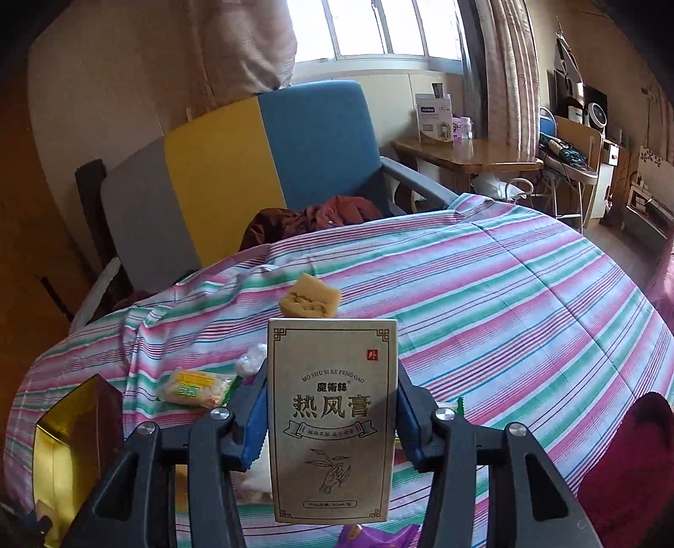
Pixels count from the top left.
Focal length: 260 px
How far back from the lens is the bench @ (319, 147)?
Answer: 79.5 cm
At what distance from the camera does the point at (487, 331) appear?
Answer: 28.0 cm
Depth to the point at (371, 494), please.
Answer: 8.4 cm
Give me the depth of the point at (533, 214).
Answer: 46.3 cm
Is distance camera to the point at (409, 316) smaller than 20 cm? (yes/no)
Answer: No
What's the distance between the bench @ (319, 147) and the point at (371, 494)?
Answer: 92.7 cm
